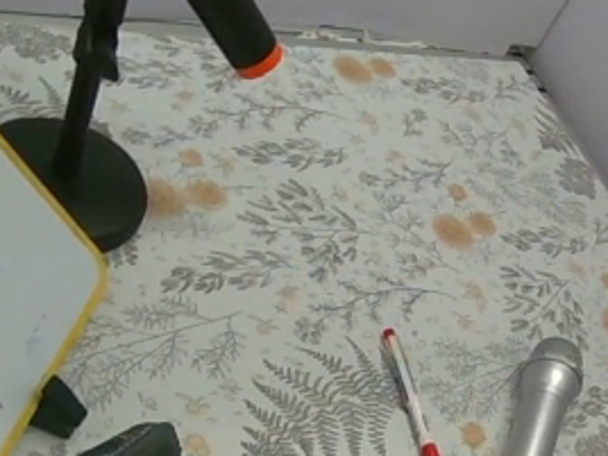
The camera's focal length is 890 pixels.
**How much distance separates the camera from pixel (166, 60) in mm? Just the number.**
793

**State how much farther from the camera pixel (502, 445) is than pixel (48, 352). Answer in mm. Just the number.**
114

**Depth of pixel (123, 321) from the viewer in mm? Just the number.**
600

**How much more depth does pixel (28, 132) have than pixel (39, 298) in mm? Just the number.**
114

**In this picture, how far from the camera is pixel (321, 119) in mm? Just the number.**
822

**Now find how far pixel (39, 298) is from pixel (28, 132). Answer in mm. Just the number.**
159

